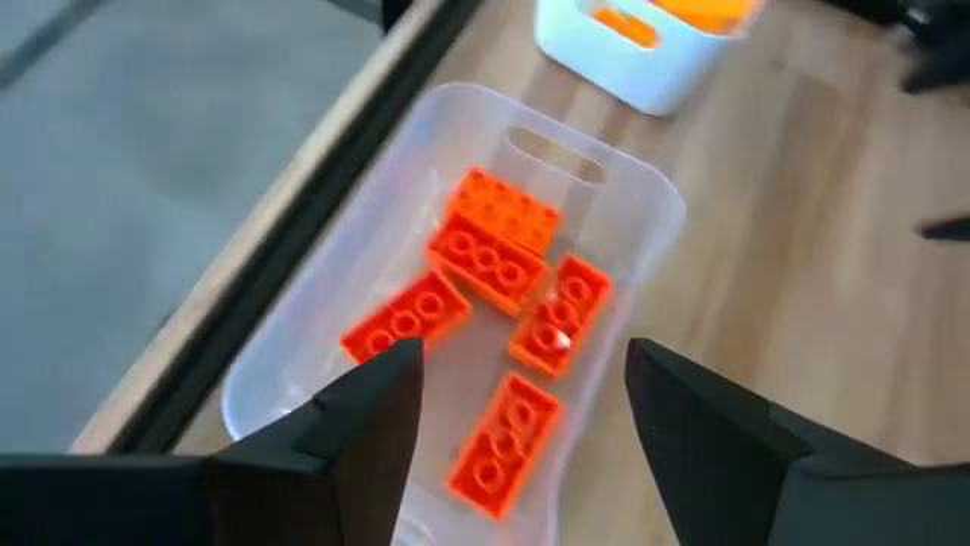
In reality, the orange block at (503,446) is 0.032 meters wide.
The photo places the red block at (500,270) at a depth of 0.267 meters.
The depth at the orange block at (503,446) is 0.238 meters.
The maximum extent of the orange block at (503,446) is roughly 0.061 meters.
